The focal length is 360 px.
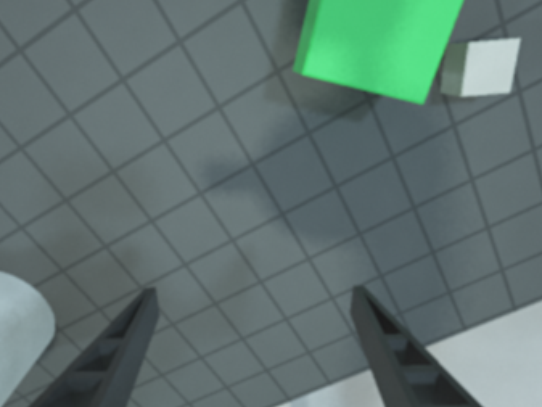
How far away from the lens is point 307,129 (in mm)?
223

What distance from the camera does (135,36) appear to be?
0.666ft

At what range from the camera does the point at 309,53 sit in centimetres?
15.6

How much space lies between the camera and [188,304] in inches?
10.56

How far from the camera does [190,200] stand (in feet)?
0.781

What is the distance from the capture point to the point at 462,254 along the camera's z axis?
0.844 feet

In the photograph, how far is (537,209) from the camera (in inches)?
9.67

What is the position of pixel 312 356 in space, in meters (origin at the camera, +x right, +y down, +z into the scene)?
(0.035, 0.127, 0.289)

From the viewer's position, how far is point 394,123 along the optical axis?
223mm
